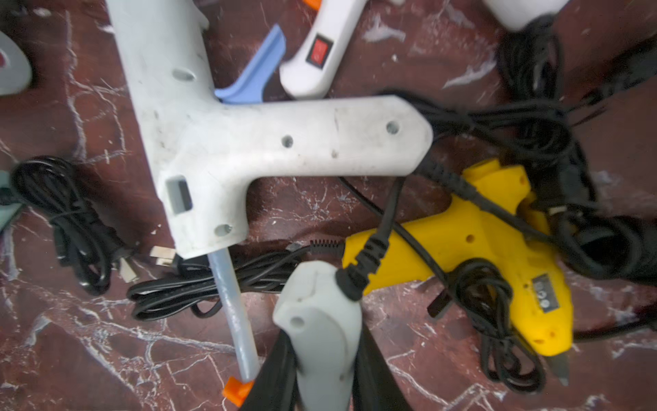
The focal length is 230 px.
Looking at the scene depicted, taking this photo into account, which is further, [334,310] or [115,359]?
[115,359]

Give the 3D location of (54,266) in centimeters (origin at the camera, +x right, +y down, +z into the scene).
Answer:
(-20.4, 4.6, 17.5)

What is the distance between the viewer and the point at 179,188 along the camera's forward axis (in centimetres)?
11.7

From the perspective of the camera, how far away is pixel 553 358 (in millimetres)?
137

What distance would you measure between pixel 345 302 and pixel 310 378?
0.03m

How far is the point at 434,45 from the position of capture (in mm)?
143

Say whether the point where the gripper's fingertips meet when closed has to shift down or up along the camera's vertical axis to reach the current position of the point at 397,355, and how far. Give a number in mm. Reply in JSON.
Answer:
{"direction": "down", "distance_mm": 50}

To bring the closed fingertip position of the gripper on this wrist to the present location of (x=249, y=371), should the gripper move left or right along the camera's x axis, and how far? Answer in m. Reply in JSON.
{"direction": "left", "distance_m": 0.041}

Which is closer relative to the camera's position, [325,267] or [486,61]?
[325,267]

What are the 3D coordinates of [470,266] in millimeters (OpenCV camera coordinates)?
(81, 33, 126)

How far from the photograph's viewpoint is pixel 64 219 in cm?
13.9

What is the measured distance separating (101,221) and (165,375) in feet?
0.39

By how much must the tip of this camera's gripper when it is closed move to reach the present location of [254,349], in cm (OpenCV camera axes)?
(-3.9, 2.8, 3.7)

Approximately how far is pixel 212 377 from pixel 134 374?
63 mm

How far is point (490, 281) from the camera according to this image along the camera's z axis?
0.12 m

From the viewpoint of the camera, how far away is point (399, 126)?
10.4 centimetres

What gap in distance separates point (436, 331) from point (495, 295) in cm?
5.1

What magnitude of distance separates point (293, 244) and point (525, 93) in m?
0.16

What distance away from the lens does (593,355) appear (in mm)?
154

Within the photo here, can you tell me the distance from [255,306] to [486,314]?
0.15m

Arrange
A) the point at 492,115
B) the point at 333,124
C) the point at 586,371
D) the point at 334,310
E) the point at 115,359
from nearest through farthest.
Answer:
the point at 334,310 < the point at 333,124 < the point at 492,115 < the point at 586,371 < the point at 115,359

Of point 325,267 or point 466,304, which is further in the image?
point 466,304

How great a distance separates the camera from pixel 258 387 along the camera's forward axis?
63mm

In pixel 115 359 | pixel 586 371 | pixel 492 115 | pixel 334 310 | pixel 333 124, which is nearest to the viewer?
pixel 334 310

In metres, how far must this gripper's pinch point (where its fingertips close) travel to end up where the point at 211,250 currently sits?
0.07

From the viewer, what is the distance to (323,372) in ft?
0.24

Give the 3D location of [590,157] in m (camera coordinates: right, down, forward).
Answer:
(0.167, -0.026, 0.143)
